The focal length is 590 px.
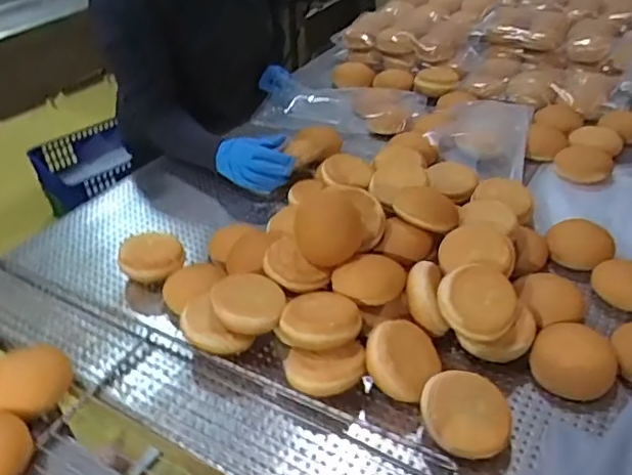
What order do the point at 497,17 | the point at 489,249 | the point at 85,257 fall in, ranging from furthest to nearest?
the point at 497,17 → the point at 85,257 → the point at 489,249

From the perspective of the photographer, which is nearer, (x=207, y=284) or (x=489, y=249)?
(x=489, y=249)

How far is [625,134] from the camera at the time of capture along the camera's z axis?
107.9 centimetres

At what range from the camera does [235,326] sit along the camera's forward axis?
0.73 meters

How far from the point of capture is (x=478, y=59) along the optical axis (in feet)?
4.28

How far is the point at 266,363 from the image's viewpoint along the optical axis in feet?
2.58

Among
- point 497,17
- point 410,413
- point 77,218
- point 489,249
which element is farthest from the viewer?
point 497,17

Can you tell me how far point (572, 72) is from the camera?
129.8 cm

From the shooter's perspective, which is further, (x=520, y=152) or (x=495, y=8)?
(x=495, y=8)

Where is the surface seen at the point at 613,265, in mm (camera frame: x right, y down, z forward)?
(419, 40, 834)

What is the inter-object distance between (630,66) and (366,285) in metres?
0.82

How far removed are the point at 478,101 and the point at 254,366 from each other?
2.455 ft

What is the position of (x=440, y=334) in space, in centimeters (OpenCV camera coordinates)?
(16.3, 12.7, 77.5)

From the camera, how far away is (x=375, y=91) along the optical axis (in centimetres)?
129.3

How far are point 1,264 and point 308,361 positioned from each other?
0.55 meters

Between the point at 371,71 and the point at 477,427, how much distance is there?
967mm

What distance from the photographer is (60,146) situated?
2567 millimetres

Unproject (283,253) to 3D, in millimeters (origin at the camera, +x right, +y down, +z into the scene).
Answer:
(-43, 21, 796)

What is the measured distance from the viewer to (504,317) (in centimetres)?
72.0

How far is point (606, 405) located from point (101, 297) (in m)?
0.69

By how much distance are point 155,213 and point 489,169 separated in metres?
0.61

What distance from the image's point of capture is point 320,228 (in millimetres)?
798

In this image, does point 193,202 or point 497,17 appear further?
point 497,17
